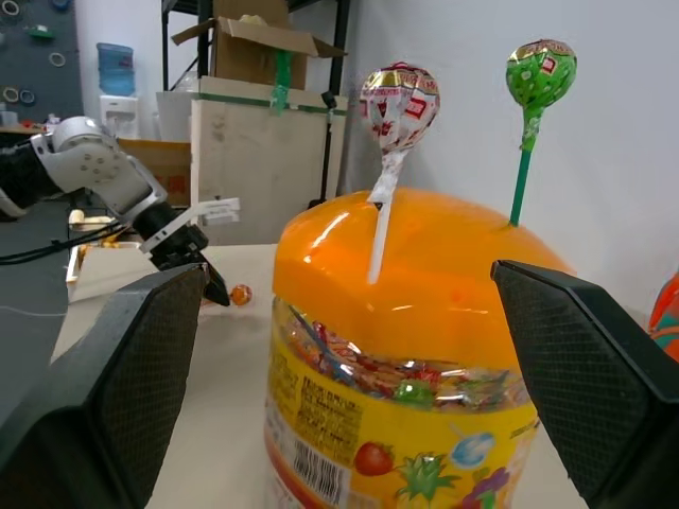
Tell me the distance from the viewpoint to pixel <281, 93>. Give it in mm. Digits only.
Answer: 1076
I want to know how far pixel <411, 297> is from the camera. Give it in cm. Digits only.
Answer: 15.1
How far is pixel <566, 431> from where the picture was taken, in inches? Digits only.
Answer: 2.9
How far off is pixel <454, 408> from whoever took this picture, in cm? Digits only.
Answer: 16.0
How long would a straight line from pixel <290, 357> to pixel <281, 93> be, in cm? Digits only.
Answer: 100.8
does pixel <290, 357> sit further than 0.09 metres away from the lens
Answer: Yes.
